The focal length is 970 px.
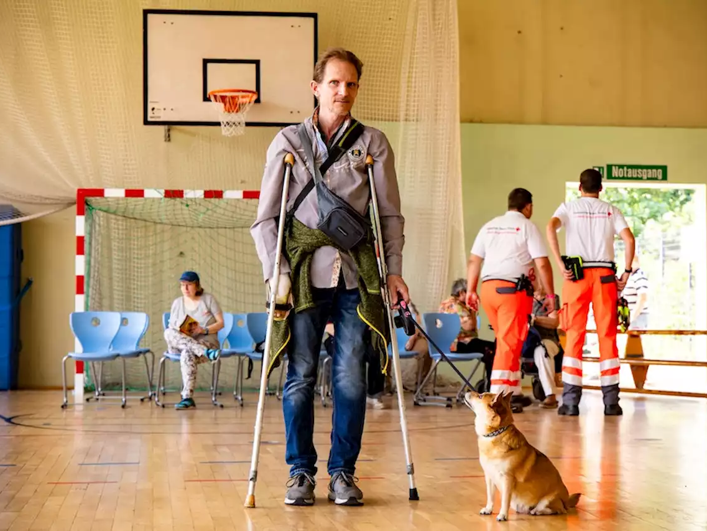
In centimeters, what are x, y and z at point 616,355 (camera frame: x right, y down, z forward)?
(198, 68, 727)

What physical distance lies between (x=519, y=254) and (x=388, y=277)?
136 inches

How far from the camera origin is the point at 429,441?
19.3 ft

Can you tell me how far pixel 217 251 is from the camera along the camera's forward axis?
10.5 metres

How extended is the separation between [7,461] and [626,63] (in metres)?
8.73

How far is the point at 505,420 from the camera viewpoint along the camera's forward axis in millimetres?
3519

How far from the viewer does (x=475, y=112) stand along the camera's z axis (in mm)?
11001

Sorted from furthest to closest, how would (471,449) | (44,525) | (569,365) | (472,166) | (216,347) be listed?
(472,166)
(216,347)
(569,365)
(471,449)
(44,525)

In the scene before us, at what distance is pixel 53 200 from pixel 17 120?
1050mm

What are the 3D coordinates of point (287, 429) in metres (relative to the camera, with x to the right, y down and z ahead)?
(-0.25, 0.63, 3.74)

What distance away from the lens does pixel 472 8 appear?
1102cm

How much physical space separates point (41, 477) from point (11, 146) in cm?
649

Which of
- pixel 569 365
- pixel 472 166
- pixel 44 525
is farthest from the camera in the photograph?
pixel 472 166

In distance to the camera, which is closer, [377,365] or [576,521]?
[576,521]

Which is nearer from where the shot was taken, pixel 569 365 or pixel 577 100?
pixel 569 365

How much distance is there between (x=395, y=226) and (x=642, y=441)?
278cm

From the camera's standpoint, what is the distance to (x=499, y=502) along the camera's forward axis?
378cm

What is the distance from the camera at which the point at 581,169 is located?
1101 centimetres

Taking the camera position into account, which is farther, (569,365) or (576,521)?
(569,365)

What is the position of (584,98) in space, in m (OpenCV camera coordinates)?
(2.69, -1.95, 11.22)

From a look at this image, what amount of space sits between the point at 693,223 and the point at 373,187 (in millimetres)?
8736

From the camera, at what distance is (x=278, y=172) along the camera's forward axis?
12.2 feet

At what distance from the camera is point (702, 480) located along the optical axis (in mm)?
4322
